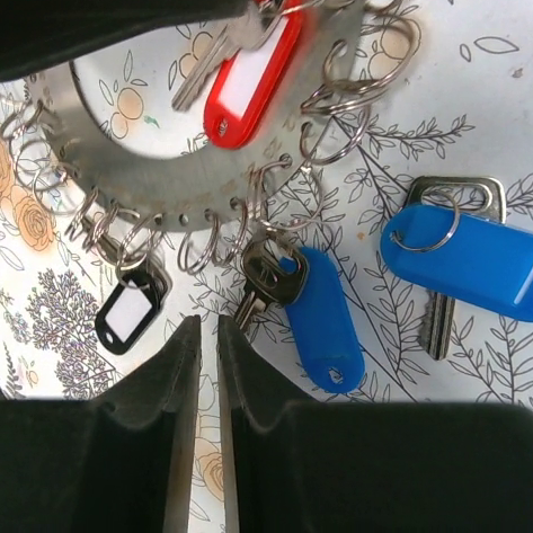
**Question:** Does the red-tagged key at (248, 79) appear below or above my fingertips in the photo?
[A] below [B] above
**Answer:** [B] above

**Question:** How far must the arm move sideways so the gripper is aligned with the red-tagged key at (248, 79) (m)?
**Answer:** 0.012m right

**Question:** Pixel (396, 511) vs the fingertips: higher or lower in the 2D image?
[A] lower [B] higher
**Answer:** [A] lower

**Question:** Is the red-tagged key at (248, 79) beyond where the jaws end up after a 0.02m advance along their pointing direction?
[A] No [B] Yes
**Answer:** [B] Yes

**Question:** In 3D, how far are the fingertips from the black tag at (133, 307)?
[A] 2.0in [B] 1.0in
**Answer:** [A] 2.0in

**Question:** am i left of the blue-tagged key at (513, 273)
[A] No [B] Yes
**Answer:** [B] Yes

